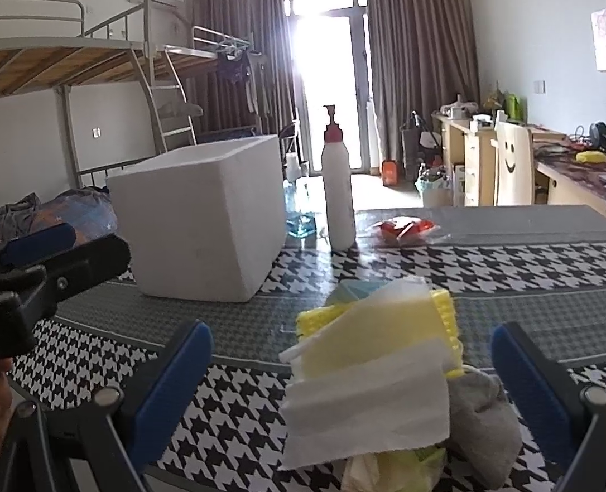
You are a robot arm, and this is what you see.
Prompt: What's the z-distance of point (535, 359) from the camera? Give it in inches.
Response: 2.9 inches.

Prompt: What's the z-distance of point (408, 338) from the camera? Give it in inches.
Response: 8.1 inches.

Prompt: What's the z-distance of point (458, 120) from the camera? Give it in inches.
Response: 92.4 inches.

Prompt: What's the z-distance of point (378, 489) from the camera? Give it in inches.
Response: 5.5 inches.

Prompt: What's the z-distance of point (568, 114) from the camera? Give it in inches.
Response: 54.0 inches.

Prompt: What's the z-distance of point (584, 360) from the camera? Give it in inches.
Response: 7.9 inches.

